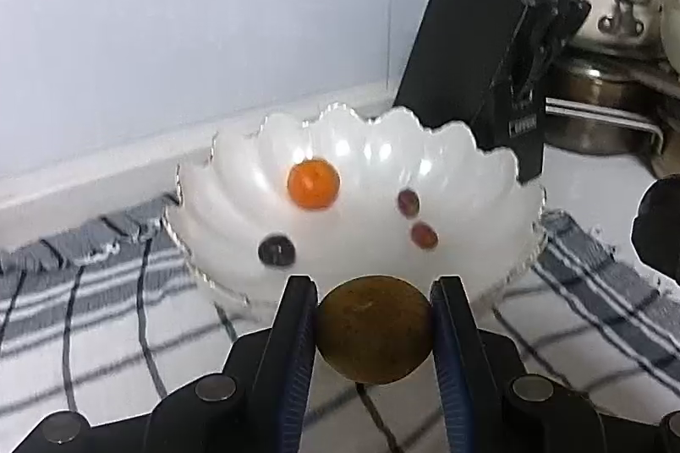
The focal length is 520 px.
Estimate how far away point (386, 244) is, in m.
0.424
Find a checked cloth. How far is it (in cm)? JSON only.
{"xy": [94, 318], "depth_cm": 33.7}
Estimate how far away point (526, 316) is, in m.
0.362
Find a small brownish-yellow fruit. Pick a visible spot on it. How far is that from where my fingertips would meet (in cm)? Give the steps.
Where the fingertips would meet: at (372, 294), depth ≈ 13.1 cm
Small brownish-yellow fruit: at (376, 318), depth ≈ 10.7 cm
Forward = object depth - fingertip depth = 10.7 - 13.1 = -2.4 cm
Right of the fingertips ≈ 0.1 cm
Down from the fingertips ≈ -0.1 cm
Straight-line distance = sqrt(forward^2 + right^2 + down^2) = sqrt((-2.4)^2 + 0.1^2 + (-0.1)^2) = 2.4 cm
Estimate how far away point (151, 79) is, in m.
0.444
